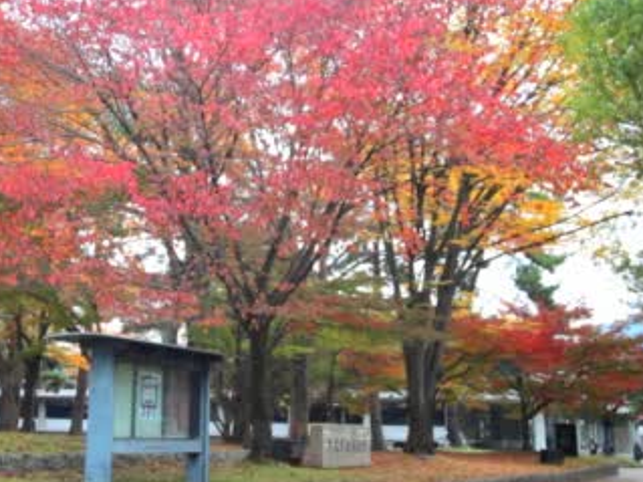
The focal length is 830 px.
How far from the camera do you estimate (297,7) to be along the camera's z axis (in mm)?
13032

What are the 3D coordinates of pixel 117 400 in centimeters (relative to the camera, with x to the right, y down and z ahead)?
(-302, 237, 1215)

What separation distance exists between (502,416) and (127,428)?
45174mm

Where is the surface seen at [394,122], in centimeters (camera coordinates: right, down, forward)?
(119, -199, 1411)

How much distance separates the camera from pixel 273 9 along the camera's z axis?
13051mm

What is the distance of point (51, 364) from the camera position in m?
47.9

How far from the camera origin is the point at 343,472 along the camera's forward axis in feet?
56.5

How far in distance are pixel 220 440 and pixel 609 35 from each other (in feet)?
78.7

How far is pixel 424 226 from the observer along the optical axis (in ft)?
71.2

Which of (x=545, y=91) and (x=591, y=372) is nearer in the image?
(x=545, y=91)

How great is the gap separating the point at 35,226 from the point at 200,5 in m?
5.29

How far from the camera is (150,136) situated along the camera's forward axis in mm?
14654

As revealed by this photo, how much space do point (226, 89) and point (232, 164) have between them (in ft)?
4.96

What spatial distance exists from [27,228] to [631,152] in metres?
10.4

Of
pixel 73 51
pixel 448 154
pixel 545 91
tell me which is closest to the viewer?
pixel 73 51

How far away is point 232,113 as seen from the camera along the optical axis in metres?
13.7

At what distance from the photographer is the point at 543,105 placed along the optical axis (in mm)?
20094

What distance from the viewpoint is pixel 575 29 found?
1264 cm

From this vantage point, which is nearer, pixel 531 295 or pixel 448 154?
pixel 448 154

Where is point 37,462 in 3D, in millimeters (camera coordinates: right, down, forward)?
(-5111, 4010, 14581)

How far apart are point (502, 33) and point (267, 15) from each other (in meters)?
8.75

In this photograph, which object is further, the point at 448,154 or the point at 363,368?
the point at 363,368

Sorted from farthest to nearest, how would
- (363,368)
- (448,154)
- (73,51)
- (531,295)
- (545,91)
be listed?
1. (531,295)
2. (363,368)
3. (545,91)
4. (448,154)
5. (73,51)
